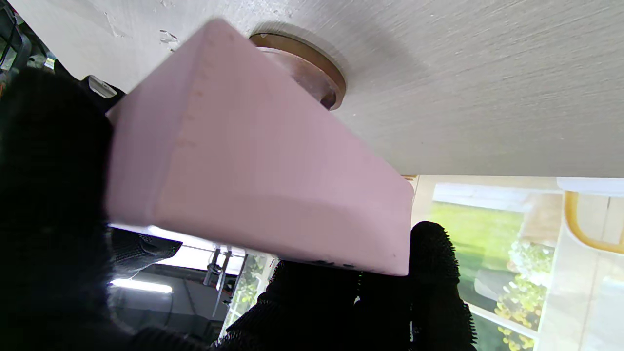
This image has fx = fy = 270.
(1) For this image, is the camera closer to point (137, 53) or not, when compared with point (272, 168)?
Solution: No.
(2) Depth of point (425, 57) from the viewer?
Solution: Looks like 22.1 cm.
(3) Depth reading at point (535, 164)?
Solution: About 32.9 cm.
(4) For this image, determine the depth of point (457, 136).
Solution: Around 33.3 cm.
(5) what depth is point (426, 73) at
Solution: The depth is 24.0 cm.
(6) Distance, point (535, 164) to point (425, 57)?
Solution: Close to 23.0 cm.
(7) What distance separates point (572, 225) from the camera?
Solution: Point (572, 225) sits about 39.3 cm away.
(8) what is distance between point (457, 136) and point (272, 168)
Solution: My estimate is 34.3 cm.
